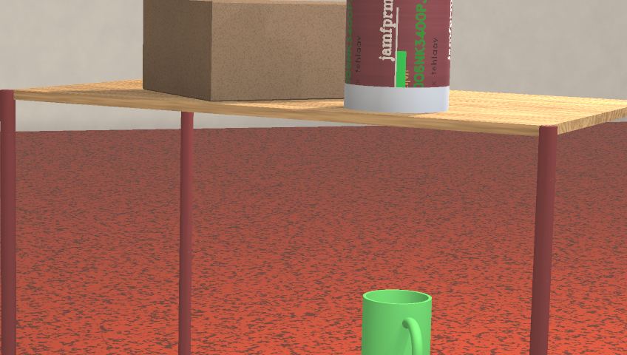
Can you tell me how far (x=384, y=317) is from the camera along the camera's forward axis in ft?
4.461

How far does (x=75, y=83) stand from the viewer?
3.741 meters

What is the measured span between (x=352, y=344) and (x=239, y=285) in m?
0.330

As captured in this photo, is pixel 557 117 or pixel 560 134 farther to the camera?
pixel 560 134

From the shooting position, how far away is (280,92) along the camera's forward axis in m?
0.929

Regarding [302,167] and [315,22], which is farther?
[302,167]

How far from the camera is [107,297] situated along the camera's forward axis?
1.787 metres

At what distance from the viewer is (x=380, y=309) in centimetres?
136.1

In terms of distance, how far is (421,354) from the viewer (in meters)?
1.328

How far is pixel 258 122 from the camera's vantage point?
12.938 ft

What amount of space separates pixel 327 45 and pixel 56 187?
72.79 inches

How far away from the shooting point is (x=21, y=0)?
12.016ft

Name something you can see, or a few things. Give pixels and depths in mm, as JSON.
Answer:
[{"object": "box", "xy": [245, 49], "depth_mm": 912}]

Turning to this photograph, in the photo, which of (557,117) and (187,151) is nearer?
(557,117)

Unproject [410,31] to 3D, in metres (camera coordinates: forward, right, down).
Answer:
(0.851, 0.057, -0.085)

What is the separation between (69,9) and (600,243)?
6.168ft

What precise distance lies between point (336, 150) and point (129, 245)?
135.0 cm

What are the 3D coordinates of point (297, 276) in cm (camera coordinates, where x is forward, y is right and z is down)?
(194.1, -2.1, 13.2)
